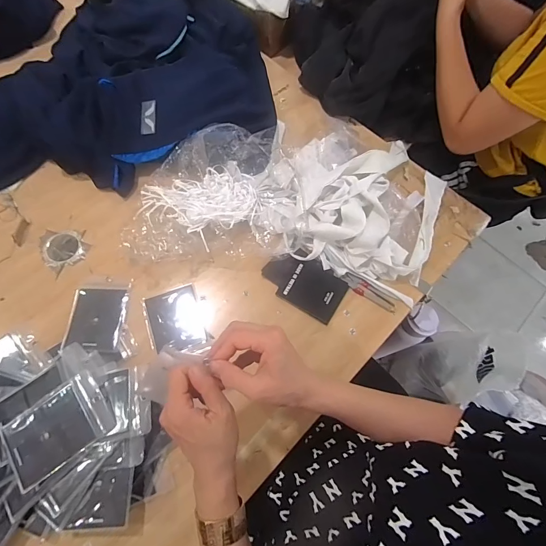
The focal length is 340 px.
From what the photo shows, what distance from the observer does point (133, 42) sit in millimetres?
641

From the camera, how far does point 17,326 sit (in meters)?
0.532

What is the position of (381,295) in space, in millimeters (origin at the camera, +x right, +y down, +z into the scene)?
(184, 38, 567)

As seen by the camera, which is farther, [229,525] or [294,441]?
[294,441]

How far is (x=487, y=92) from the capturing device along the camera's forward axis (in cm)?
54.7

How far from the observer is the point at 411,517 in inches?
9.62

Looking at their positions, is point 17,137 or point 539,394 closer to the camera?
point 17,137

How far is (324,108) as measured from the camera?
0.706 metres

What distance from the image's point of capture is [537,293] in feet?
4.611

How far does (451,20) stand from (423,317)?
517mm

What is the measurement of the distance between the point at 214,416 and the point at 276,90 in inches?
26.48

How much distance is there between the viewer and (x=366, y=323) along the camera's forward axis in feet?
1.812

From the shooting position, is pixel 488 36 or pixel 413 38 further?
pixel 488 36

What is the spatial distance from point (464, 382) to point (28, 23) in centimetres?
141.6

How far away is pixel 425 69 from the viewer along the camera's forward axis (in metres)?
0.647

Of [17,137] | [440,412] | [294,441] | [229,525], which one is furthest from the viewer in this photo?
[17,137]

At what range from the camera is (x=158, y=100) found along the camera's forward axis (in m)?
0.598

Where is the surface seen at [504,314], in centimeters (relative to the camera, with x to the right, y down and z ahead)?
(93.8, 16.7, 135.9)

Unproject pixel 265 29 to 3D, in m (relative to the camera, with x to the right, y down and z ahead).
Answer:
(-0.017, -0.559, 0.769)

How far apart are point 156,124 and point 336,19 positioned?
459 mm

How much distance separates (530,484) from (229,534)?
258 mm

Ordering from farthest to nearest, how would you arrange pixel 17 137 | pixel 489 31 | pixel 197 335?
pixel 489 31
pixel 17 137
pixel 197 335

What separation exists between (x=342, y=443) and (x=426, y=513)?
0.696 ft
